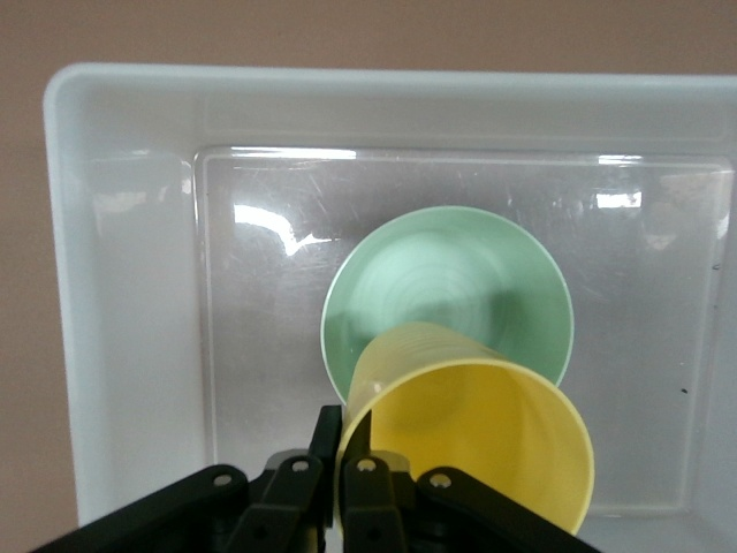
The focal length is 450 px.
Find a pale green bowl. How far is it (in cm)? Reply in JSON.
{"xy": [462, 270], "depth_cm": 25.4}
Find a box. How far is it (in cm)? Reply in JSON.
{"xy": [190, 304], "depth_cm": 24.7}
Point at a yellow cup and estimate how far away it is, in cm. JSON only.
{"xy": [449, 403], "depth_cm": 22.0}
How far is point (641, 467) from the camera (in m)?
0.272
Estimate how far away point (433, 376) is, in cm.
22.7
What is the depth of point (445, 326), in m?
0.257
